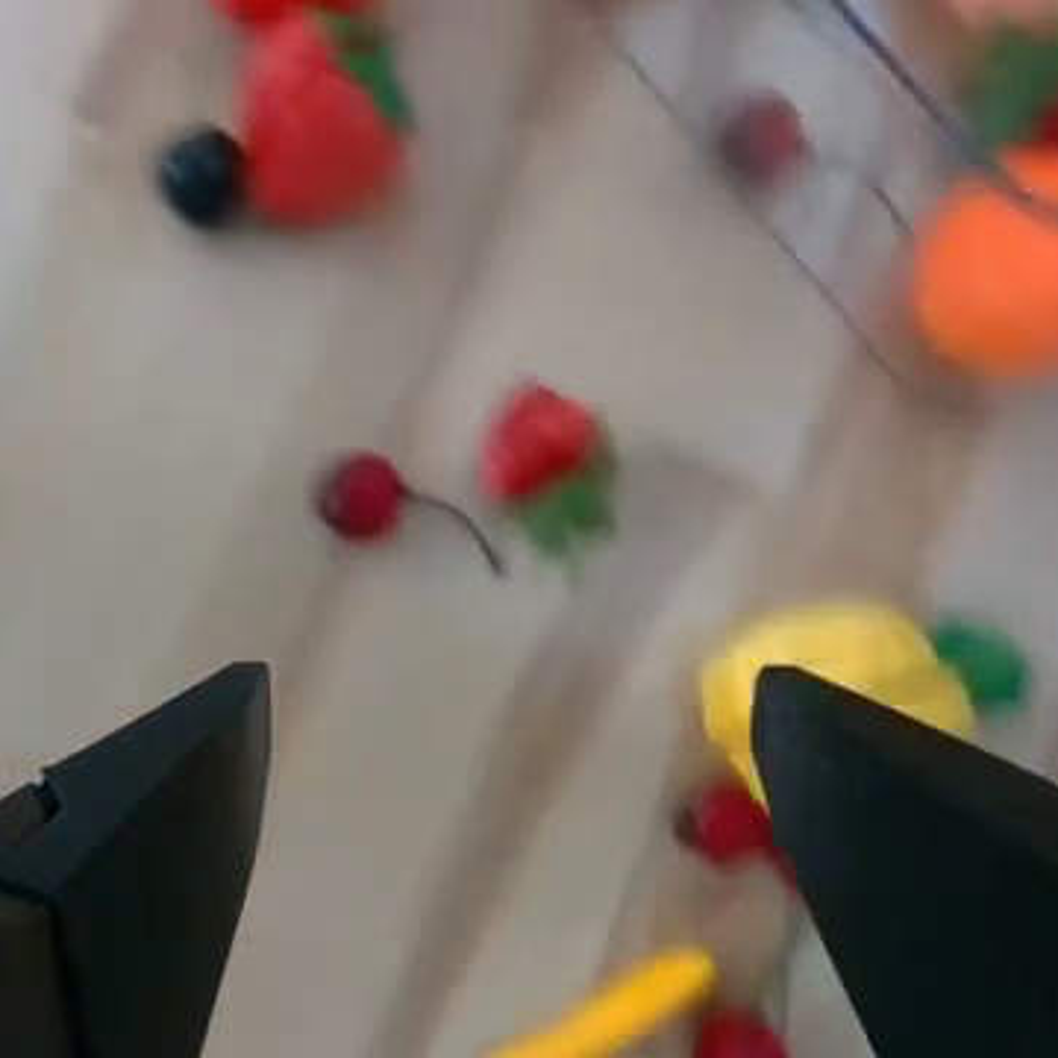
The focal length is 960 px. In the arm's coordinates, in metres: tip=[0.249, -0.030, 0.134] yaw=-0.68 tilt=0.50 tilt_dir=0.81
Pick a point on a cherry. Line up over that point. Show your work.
Cherry: pixel (360, 495)
Going straight down, the gripper lands at: (449, 691)
Error right in the picture ~ -0.023 m
Error up in the picture ~ 0.047 m
Picture right, in the arm's axes = (cos(yaw), sin(yaw)) = (cos(-0.68), sin(-0.68)) = (0.778, -0.629)
Picture up, in the arm's axes = (-sin(yaw), cos(yaw)) = (0.629, 0.778)
Move = error right * picture right + error up * picture up = -0.023 * (0.778, -0.629) + 0.047 * (0.629, 0.778) = (0.012, 0.051) m
Goal = tip + move = (0.249, -0.030) + (0.012, 0.051) = (0.261, 0.021) m
Length of the move = sqrt(0.012**2 + 0.051**2) = 0.052 m
Lined up before moving (within 0.02 m)? 0.052 >= 0.02, so no
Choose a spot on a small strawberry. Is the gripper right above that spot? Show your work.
Small strawberry: pixel (542, 454)
Going straight down, the gripper lands at: (449, 691)
Error right in the picture ~ 0.020 m
Error up in the picture ~ 0.055 m
Picture right, in the arm's axes = (cos(yaw), sin(yaw)) = (cos(-0.68), sin(-0.68)) = (0.778, -0.629)
Picture up, in the arm's axes = (-sin(yaw), cos(yaw)) = (0.629, 0.778)
Move = error right * picture right + error up * picture up = 0.020 * (0.778, -0.629) + 0.055 * (0.629, 0.778) = (0.050, 0.030) m
Goal = tip + move = (0.249, -0.030) + (0.050, 0.030) = (0.299, 0.000) m
Length of the move = sqrt(0.050**2 + 0.030**2) = 0.058 m
Lined up (within 0.02 m)? 0.058 >= 0.02, so no
